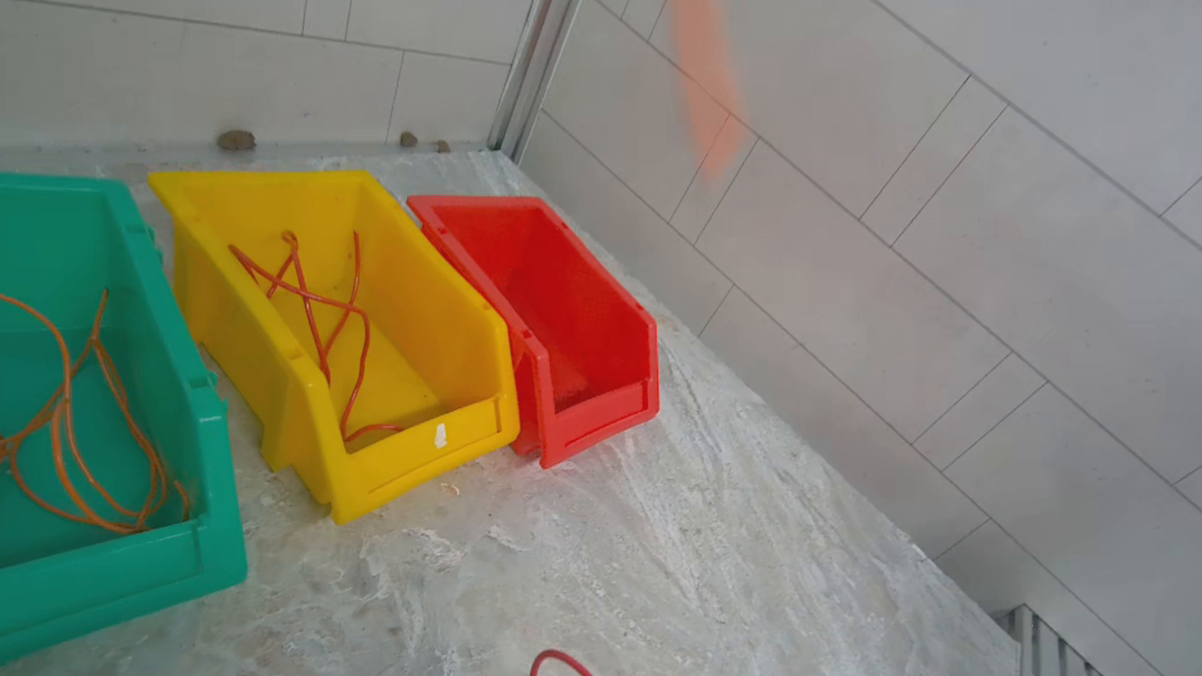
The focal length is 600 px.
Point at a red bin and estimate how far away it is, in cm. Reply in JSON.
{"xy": [598, 414], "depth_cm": 39.0}
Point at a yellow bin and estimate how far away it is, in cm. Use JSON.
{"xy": [403, 462], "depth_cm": 30.1}
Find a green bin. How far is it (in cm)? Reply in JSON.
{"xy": [37, 602], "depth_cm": 19.7}
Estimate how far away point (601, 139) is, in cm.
64.4
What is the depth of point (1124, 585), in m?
0.529
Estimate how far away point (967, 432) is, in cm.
55.6
